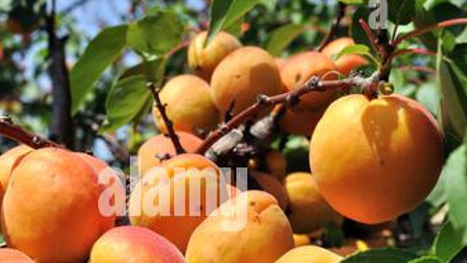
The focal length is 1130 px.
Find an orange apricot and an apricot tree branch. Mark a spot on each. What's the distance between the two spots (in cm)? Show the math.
Orange apricot: pixel (376, 157), depth ~ 41.1 cm
Apricot tree branch: pixel (286, 100), depth ~ 46.2 cm
Gap in the image plane ~ 3.8 cm
Depth gap = 46.2 - 41.1 = 5.1 cm
Distance = sqrt(gap in the image plane**2 + depth gap**2) = sqrt(3.8**2 + 5.1**2) = 6.4 cm
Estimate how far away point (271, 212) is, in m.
0.421
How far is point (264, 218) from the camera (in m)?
0.417
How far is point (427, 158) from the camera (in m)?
0.414
